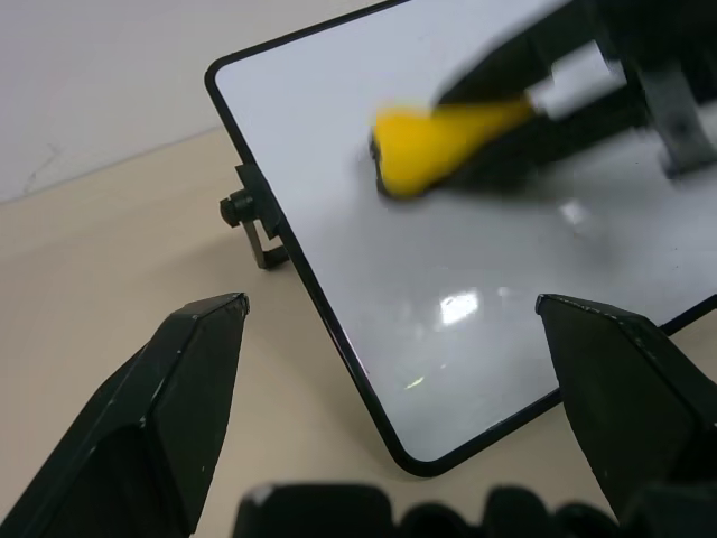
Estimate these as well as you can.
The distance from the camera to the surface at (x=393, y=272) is 7.0 in.
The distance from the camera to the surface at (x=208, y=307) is 3.4 in.
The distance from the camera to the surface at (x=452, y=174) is 6.9 in.
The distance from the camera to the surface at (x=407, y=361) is 6.6 in.
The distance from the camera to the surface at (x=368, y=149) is 7.7 in.
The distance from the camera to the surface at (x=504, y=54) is 6.0 in.
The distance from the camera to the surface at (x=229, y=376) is 3.6 in.
